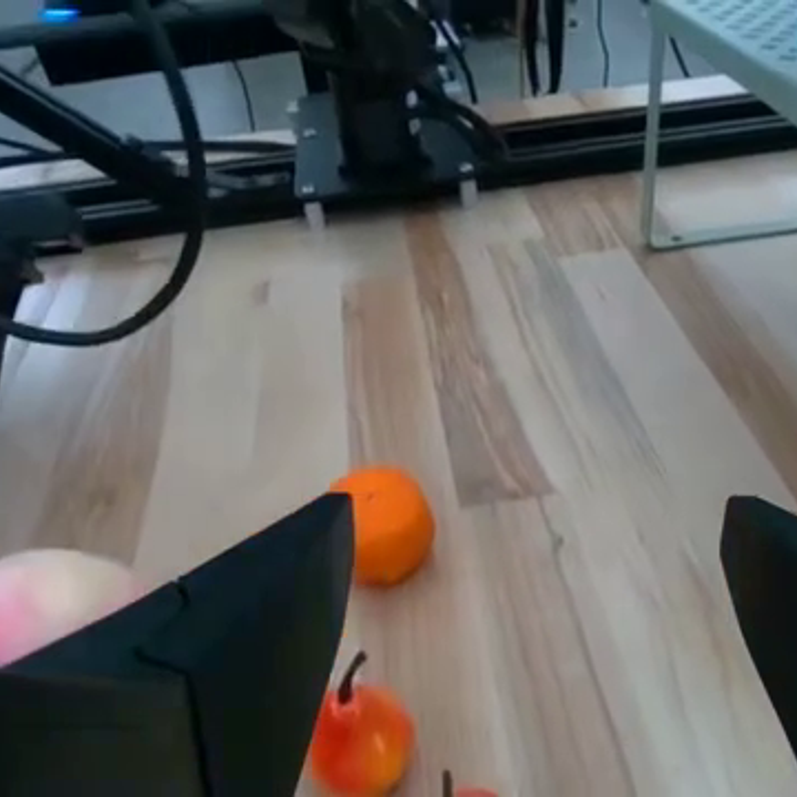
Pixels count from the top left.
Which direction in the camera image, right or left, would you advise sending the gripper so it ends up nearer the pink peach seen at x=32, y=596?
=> left
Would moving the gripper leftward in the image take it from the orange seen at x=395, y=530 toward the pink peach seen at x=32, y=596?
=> yes
